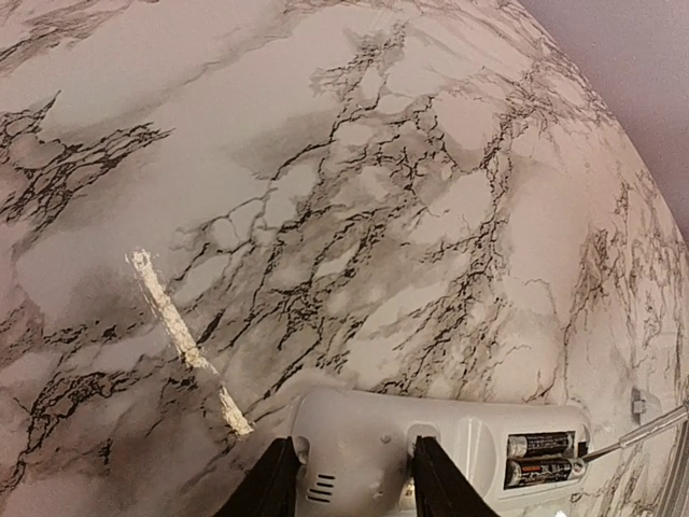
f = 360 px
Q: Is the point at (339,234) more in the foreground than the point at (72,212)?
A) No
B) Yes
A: A)
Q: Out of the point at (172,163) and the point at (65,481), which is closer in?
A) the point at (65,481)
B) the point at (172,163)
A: A)
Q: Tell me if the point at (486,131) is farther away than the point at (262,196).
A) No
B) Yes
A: B)
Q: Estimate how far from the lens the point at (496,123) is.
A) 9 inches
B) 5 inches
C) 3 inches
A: A)
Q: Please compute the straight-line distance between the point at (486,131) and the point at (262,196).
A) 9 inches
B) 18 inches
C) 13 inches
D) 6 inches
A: D)
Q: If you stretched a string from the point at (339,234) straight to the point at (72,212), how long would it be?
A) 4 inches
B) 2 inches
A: A)
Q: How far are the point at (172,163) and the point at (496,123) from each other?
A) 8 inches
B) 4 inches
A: A)
